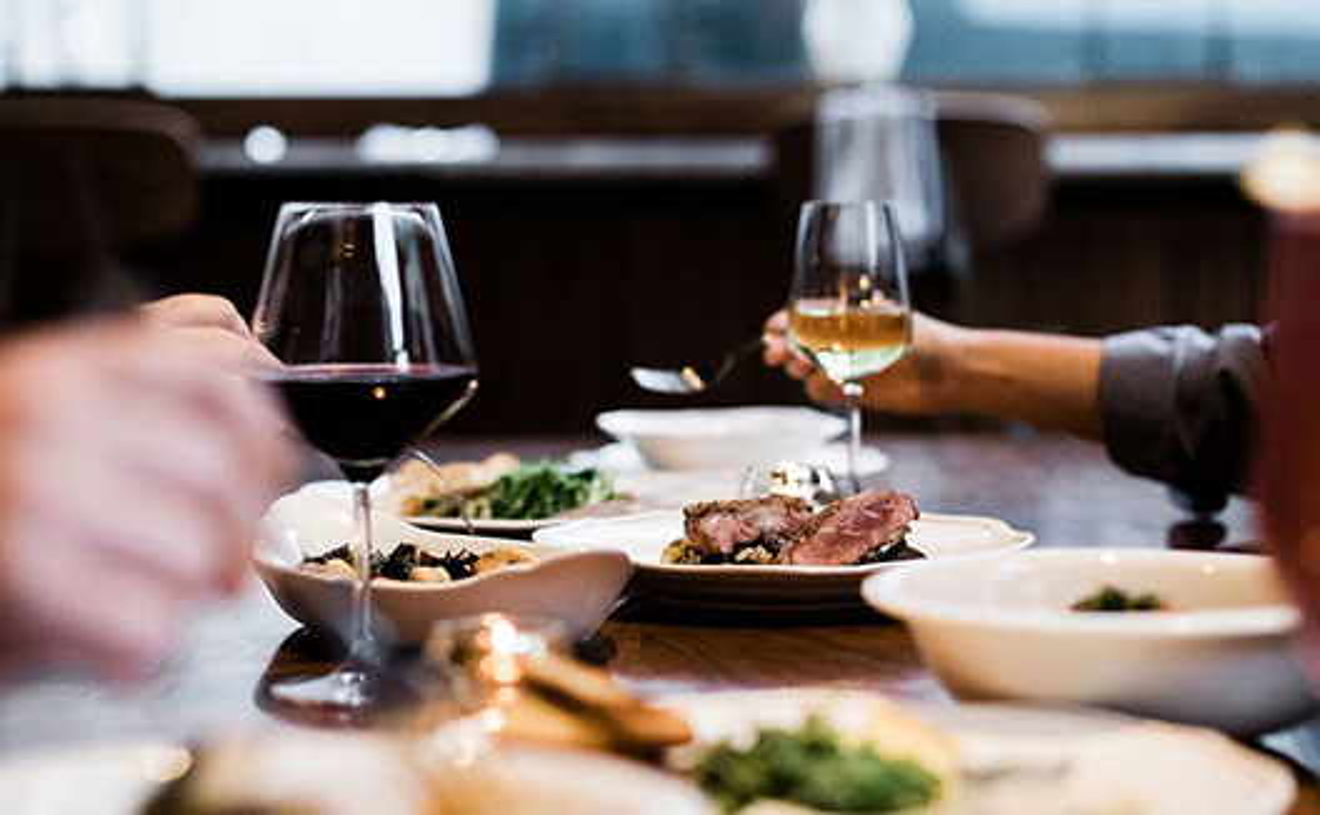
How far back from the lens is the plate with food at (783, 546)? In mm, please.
1492
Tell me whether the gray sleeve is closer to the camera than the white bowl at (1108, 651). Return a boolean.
false
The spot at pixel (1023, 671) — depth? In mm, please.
1151
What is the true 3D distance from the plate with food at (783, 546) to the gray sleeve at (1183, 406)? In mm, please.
561
